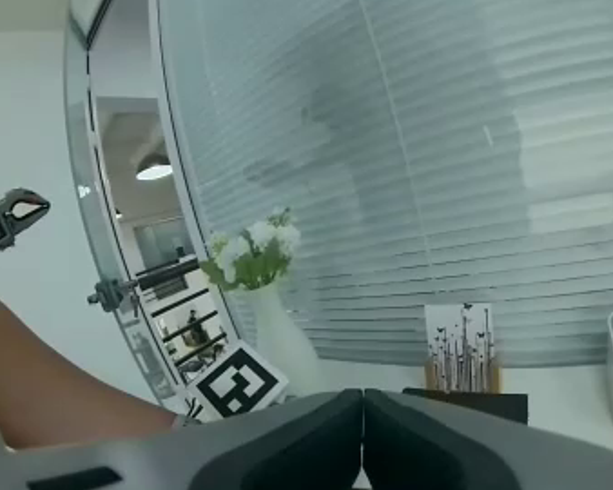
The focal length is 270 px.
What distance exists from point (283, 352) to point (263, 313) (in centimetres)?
7.4

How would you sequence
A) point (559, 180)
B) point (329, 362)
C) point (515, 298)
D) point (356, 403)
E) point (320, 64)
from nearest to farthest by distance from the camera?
point (356, 403)
point (559, 180)
point (515, 298)
point (320, 64)
point (329, 362)

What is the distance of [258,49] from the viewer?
1.561ft

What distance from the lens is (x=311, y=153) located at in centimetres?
46.6

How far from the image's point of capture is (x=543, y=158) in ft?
0.823

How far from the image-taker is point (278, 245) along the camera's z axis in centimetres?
39.1

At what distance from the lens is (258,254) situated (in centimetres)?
39.2

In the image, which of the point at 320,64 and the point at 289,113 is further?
the point at 289,113

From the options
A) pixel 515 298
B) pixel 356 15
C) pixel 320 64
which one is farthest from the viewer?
pixel 320 64

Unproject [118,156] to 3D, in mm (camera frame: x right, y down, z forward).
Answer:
(-1702, -777, 2254)

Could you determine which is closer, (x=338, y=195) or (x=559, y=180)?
(x=559, y=180)

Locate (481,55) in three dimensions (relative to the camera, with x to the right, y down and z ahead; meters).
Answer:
(0.211, -0.248, 0.263)

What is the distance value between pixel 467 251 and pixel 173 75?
0.808m

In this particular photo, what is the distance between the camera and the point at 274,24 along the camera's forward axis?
0.439 meters

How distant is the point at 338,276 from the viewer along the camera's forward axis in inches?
19.63

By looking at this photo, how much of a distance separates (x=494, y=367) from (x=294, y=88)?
532 millimetres

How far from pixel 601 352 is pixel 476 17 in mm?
503

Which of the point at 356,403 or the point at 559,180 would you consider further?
the point at 559,180

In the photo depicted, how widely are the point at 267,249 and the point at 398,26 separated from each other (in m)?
0.371

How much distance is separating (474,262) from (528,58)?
283mm

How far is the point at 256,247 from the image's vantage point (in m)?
0.389

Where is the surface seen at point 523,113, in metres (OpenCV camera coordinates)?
(0.258, -0.168, 0.252)

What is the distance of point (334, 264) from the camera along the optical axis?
1.631ft
